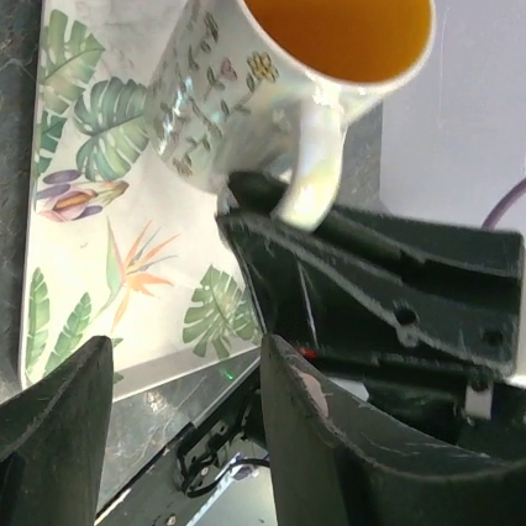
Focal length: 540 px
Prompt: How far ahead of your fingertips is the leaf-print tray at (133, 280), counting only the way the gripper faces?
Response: It's 14.2 cm.

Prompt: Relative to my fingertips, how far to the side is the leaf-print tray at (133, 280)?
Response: About 3.5 cm left, I think.

